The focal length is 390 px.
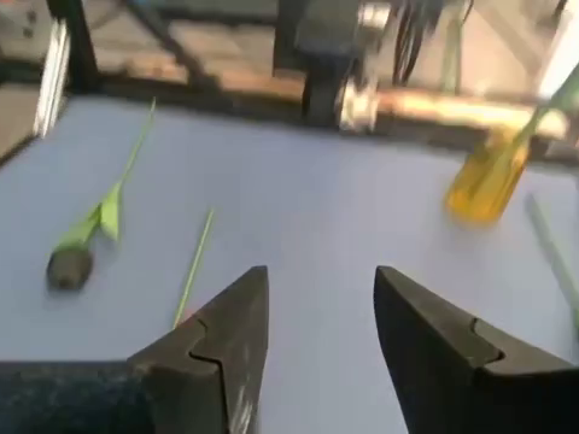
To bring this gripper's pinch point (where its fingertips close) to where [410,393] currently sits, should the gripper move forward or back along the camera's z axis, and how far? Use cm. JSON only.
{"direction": "back", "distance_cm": 2.8}

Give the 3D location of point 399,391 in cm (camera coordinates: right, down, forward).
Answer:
(2.5, 3.9, 8.7)

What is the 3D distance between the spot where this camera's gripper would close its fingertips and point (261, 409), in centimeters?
21.7

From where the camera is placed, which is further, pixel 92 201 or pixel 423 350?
pixel 92 201

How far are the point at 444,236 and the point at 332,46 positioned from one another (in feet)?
0.88

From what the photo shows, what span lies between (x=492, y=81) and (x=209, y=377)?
10.743 feet

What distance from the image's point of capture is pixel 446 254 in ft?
1.35

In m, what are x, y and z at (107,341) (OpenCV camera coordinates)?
(-0.148, 0.102, 0.314)

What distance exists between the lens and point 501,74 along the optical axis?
2955 mm

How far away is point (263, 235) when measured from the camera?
41.3 centimetres

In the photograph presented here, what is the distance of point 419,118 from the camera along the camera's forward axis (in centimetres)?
59.7

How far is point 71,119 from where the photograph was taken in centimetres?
55.0

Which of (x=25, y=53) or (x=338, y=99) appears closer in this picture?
(x=338, y=99)

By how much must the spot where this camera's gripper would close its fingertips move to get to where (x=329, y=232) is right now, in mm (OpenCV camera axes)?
(34, -3, 316)

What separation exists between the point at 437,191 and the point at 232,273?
11.04 inches

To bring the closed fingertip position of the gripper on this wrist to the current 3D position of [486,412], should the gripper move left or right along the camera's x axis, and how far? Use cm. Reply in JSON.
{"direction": "right", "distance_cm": 1.9}

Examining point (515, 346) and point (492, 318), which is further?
point (492, 318)

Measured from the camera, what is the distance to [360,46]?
490mm

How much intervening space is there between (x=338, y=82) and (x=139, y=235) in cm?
33.2

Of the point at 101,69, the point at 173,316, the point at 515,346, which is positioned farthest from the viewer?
the point at 101,69

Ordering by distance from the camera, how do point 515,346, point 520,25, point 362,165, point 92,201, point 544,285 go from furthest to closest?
point 520,25
point 362,165
point 92,201
point 544,285
point 515,346

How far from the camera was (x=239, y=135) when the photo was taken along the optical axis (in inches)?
21.65

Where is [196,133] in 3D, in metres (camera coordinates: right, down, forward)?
(-0.131, -0.118, 0.547)

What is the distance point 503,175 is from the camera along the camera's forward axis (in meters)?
0.41

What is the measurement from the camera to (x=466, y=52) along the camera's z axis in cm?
323.5

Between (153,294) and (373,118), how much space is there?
395 millimetres

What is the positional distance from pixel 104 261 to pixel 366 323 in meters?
0.25
